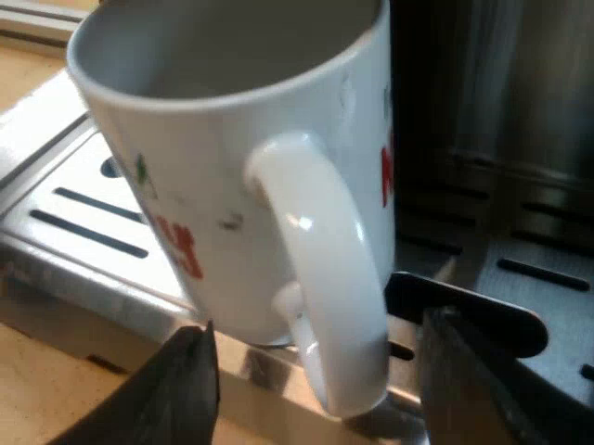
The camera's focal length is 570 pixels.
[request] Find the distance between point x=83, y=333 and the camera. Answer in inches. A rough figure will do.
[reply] Roughly 9 inches from the viewpoint.
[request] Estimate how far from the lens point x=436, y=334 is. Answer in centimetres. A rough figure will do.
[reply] That's 11 centimetres.
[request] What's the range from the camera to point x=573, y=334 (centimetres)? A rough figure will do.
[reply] Roughly 18 centimetres.
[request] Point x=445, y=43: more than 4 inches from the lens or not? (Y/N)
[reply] Y.
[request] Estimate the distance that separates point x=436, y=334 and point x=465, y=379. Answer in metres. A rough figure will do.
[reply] That's roughly 0.02 metres.
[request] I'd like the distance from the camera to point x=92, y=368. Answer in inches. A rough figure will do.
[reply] 10 inches from the camera.
